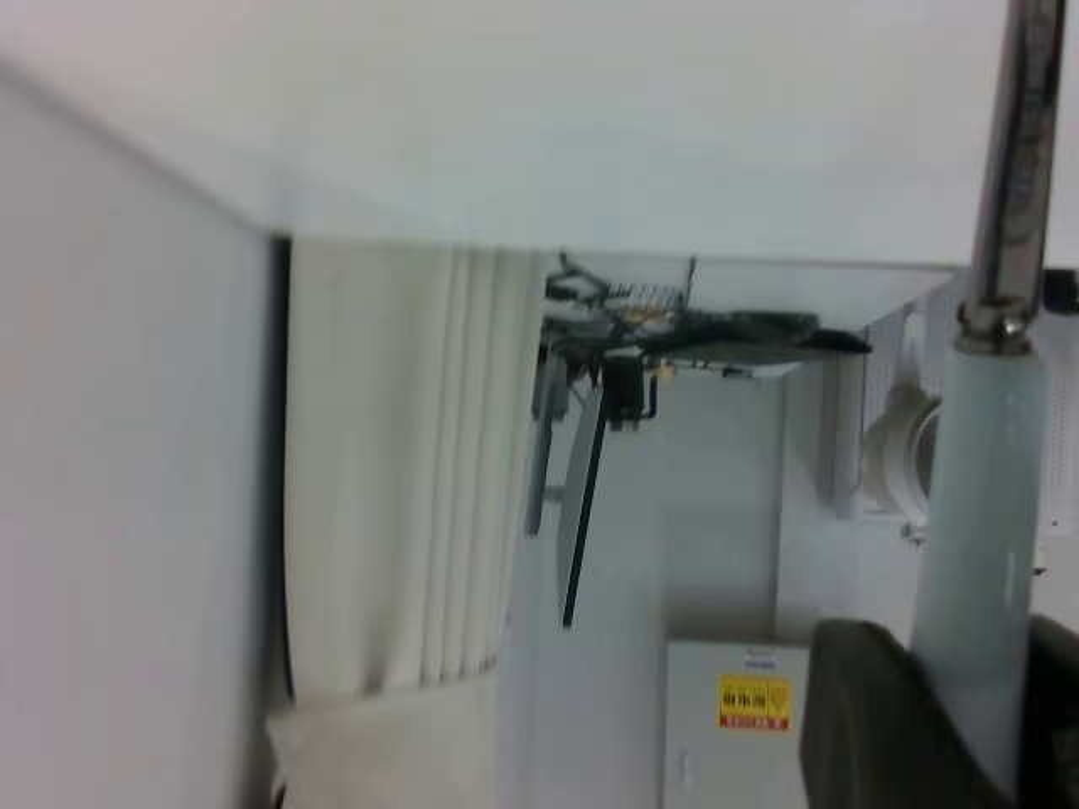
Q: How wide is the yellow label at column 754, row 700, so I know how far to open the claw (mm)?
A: 164 mm
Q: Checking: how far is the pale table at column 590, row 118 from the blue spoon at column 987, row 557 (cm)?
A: 33.7 cm
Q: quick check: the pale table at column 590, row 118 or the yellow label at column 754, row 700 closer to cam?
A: the pale table
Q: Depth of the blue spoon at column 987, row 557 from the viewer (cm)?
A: 11.3 cm
